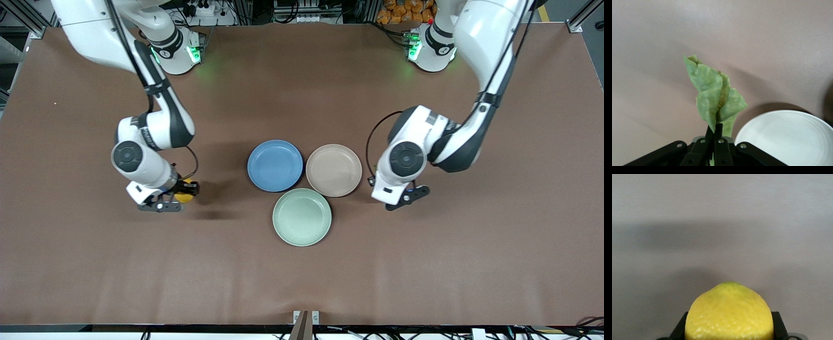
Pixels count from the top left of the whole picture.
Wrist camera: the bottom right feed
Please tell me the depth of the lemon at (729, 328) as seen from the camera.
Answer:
Around 122 mm.
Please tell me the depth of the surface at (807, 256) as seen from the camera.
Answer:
Around 213 mm.
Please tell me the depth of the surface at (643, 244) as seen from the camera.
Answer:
Around 229 mm.
